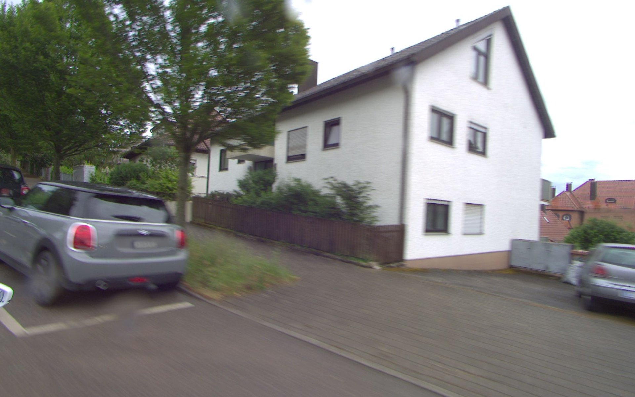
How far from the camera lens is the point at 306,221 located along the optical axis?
9330 millimetres

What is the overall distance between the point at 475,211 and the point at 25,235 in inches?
467

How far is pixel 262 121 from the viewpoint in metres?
8.47

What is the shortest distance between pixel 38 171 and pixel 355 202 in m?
45.0

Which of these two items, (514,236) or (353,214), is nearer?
(353,214)

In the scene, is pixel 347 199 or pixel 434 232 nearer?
pixel 347 199

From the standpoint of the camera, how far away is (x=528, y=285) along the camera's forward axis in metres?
10.0

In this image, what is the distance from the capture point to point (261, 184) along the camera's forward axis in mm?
13098

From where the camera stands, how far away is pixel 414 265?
9.33 metres

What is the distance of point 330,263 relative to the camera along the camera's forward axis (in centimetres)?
830

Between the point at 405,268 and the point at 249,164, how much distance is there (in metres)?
10.7

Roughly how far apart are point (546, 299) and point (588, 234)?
753 inches

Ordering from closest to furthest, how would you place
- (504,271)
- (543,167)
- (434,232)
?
(434,232) < (504,271) < (543,167)

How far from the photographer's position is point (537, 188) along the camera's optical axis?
49.2ft

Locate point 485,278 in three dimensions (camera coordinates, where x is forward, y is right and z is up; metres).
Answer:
(10.09, 5.13, -2.12)

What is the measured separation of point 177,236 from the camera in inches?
187

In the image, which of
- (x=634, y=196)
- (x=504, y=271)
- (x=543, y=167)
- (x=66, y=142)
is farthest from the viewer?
(x=634, y=196)

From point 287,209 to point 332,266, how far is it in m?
3.04

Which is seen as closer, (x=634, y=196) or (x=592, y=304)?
(x=592, y=304)

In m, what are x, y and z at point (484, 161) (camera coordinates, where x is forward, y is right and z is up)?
(11.70, 5.94, 1.59)

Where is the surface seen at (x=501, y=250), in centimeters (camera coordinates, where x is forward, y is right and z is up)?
(1283, 718, -164)

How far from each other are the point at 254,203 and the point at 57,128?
6409 millimetres

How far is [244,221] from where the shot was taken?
10.7 m
